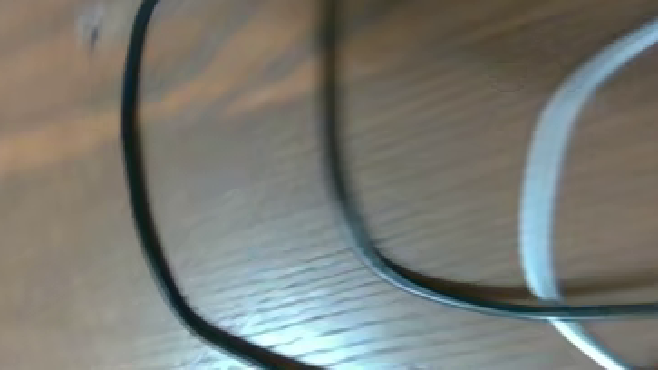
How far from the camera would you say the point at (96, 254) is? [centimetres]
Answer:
Approximately 20.7 centimetres.
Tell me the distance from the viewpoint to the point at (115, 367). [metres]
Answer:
That's 0.212 metres.
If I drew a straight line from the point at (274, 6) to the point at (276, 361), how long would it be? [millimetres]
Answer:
I'd say 119 millimetres.
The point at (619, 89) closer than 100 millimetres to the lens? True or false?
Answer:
False
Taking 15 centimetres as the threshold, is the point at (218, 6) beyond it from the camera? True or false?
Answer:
True
